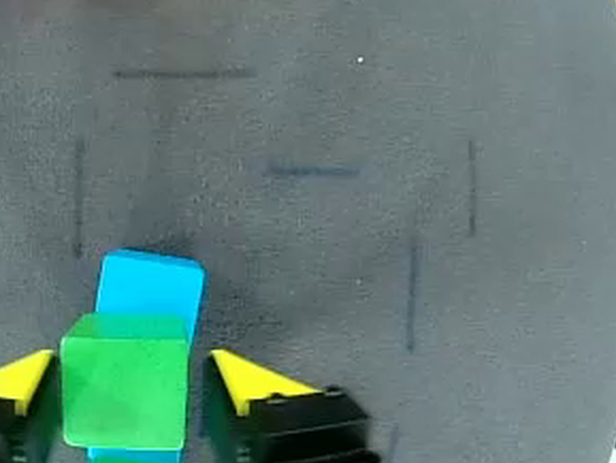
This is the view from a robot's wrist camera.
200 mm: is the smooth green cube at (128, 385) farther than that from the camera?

no

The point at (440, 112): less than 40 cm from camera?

yes

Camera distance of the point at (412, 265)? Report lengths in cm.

~18.1 cm

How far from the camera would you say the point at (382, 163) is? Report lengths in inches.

~6.9 in

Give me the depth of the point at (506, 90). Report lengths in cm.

~19.8 cm

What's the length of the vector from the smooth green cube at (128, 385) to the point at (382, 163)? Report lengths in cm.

~12.5 cm

